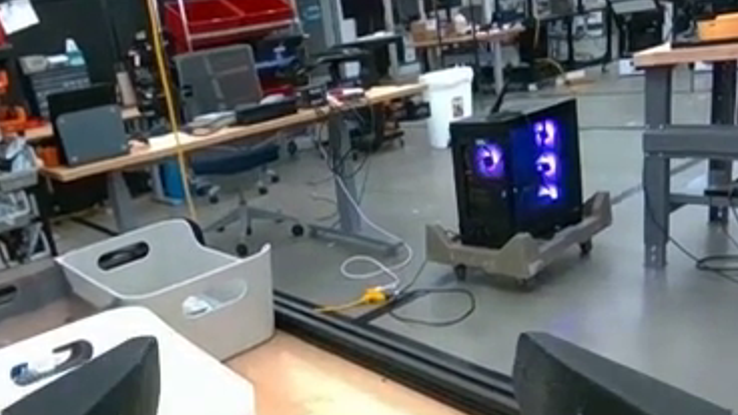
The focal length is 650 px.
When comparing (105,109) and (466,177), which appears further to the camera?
(466,177)

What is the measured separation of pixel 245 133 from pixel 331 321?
1841 mm

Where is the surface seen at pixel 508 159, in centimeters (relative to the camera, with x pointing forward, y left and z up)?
(240.1, -47.6, 16.5)

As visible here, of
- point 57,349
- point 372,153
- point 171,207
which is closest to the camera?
point 57,349

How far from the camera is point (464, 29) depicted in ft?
14.726

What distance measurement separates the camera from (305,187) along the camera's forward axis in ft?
13.117

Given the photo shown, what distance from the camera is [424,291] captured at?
2.455 m

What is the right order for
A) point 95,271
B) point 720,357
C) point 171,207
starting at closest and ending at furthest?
point 95,271 → point 720,357 → point 171,207

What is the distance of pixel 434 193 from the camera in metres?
3.639

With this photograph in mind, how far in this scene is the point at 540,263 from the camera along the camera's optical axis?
2.372 metres

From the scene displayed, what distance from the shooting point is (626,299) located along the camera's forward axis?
7.330 ft

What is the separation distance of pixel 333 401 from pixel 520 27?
4390 millimetres

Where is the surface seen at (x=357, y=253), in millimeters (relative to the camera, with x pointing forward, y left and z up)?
(2947, 61, -210)

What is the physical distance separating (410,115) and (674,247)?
8.227ft

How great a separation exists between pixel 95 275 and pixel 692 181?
8.725 ft

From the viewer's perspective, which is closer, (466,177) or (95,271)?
(95,271)

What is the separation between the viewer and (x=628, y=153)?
377.6 centimetres

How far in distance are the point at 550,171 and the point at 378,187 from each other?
1.420m

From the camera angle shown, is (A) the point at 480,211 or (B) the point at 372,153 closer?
(A) the point at 480,211

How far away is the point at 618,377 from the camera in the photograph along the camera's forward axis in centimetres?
8.9

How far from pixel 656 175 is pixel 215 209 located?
2191 mm

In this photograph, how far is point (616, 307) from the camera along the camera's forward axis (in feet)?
7.148

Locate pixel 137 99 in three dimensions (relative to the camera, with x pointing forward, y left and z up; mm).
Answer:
(2618, 965, 452)
